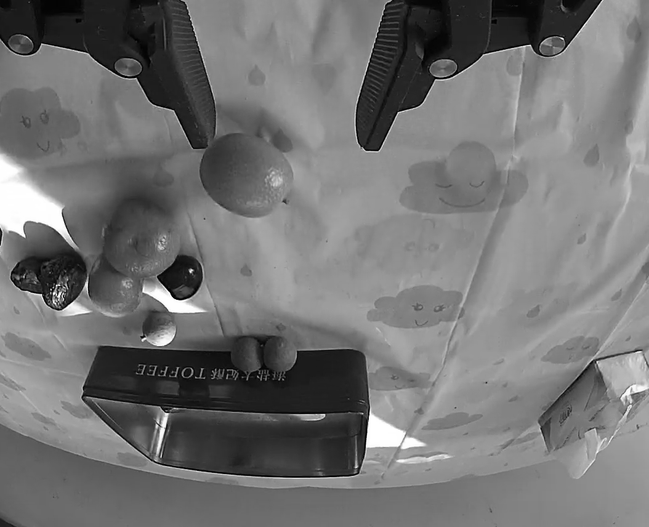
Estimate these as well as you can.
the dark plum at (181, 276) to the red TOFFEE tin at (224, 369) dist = 9.6 cm
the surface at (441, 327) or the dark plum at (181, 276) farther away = the surface at (441, 327)
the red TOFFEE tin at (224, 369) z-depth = 26.7 cm
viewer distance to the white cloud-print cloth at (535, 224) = 20.1 cm
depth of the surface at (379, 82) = 8.9 cm
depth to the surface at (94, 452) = 51.6 cm
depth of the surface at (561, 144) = 16.5 cm
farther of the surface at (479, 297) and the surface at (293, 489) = the surface at (293, 489)
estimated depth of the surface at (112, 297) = 18.7 cm
